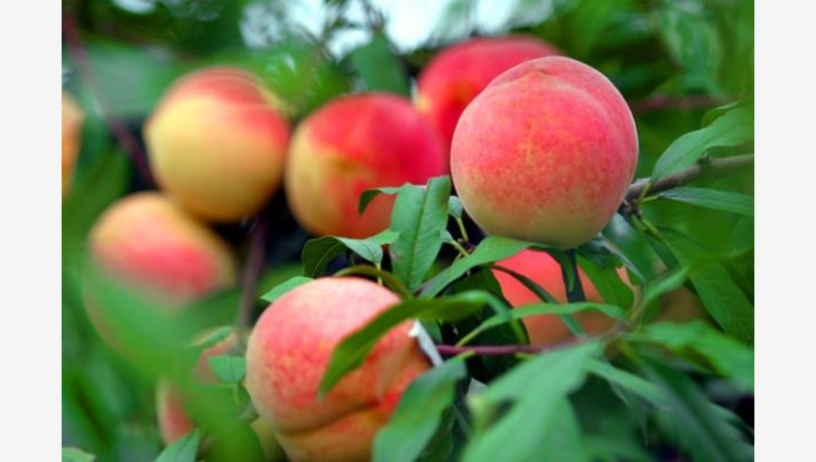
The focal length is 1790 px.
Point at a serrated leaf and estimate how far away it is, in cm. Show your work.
Position in the image: (388, 321)
Opposite edges: (321, 381), (488, 293)
Apparent size = √((488 - 321)² + (381 - 293)²) = 189 px
Physical size ≈ 6.8 cm
Depth = focal length · physical size / apparent size = 1790 · 6.8 / 189 = 64.4 cm
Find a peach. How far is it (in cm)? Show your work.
Position in the image: (546, 152)
Opposite edges: (484, 229), (604, 77)
Apparent size = √((604 - 484)² + (229 - 77)²) = 194 px
Physical size ≈ 8.2 cm
Depth = focal length · physical size / apparent size = 1790 · 8.2 / 194 = 75.7 cm
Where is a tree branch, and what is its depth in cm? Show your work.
Position in the image: (691, 175)
Opposite edges: (625, 196), (753, 157)
Apparent size = √((753 - 625)² + (196 - 157)²) = 134 px
Physical size ≈ 6.2 cm
Depth = focal length · physical size / apparent size = 1790 · 6.2 / 134 = 82.8 cm
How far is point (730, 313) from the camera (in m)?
0.794
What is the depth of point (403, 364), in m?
0.674
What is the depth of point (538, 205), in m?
0.749
